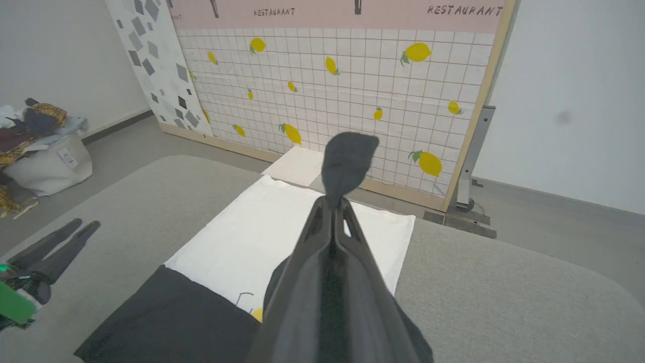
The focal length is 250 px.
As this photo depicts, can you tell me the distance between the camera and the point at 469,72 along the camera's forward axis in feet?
2.086

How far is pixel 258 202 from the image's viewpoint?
0.501 m

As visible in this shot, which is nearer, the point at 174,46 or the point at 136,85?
the point at 174,46

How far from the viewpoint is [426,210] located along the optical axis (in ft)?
3.033

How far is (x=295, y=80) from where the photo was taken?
90.9 centimetres

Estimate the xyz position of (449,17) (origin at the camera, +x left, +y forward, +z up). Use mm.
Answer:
(-313, 593, 401)

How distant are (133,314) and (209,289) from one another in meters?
0.098

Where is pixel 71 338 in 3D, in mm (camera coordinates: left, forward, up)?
(345, 319, -216)

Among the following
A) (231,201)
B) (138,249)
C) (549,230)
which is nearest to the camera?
(138,249)

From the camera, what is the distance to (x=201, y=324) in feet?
1.019

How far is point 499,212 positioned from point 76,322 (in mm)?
1148

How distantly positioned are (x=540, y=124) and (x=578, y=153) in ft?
0.491

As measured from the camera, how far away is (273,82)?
963 mm

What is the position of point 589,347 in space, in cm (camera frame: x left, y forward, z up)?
(-32.6, 27.8, -20.3)

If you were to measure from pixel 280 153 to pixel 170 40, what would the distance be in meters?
0.699

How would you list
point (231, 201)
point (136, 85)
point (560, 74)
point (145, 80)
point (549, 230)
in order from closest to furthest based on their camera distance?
point (231, 201) < point (560, 74) < point (549, 230) < point (145, 80) < point (136, 85)

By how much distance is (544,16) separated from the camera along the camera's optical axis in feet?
2.006

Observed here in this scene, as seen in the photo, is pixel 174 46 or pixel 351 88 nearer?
pixel 351 88

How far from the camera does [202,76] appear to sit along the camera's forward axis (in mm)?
1131

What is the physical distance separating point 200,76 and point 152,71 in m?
0.369

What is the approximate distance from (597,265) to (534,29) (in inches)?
27.76

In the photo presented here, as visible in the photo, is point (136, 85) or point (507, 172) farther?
point (136, 85)

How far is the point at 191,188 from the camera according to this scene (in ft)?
1.821
